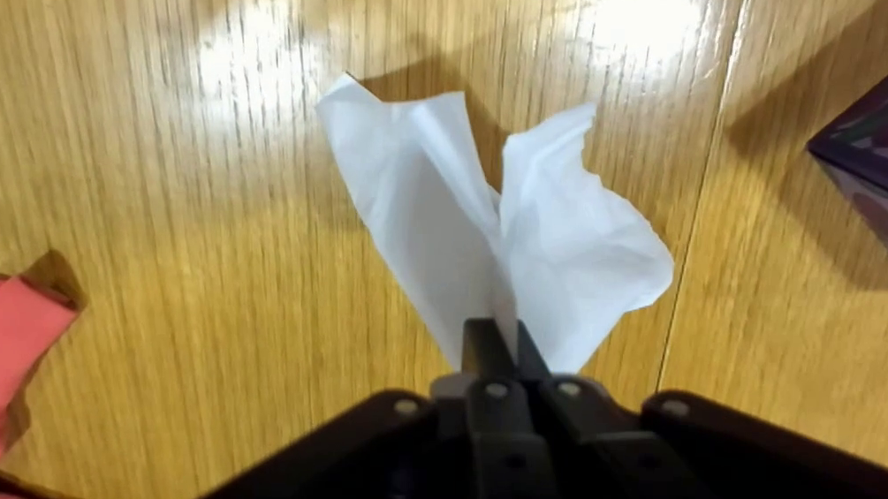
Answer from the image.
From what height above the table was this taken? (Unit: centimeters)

29.9 cm

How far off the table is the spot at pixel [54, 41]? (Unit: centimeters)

0.0 cm

